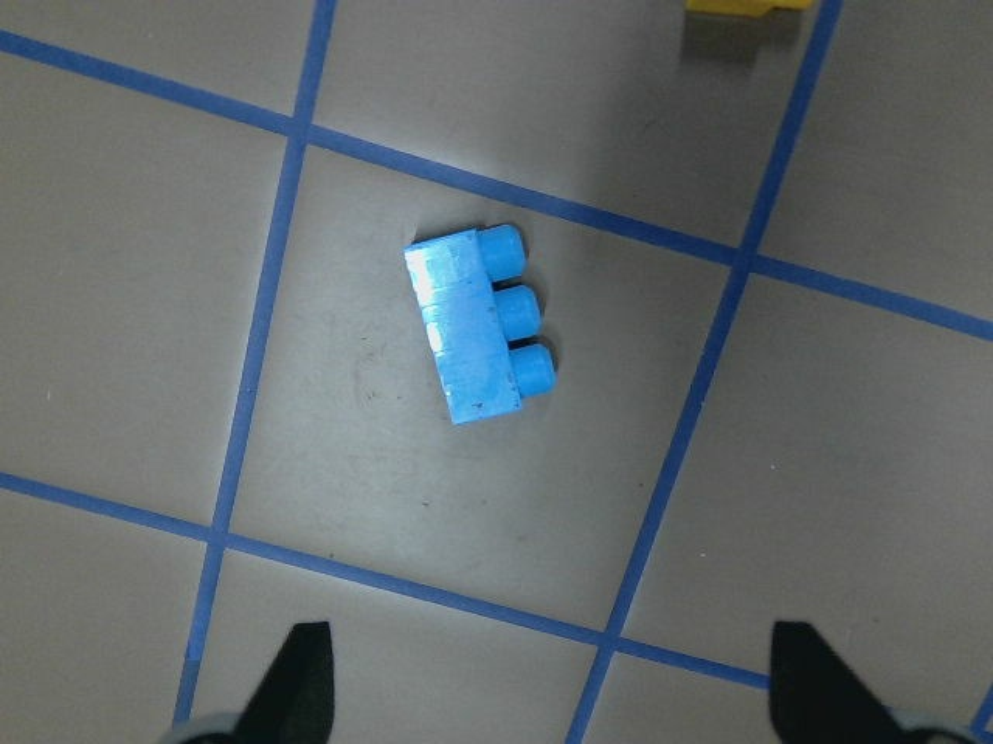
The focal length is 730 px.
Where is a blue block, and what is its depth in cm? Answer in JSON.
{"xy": [470, 318], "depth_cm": 35.2}
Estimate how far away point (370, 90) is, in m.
0.359
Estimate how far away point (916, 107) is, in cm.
36.1
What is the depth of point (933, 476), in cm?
41.7
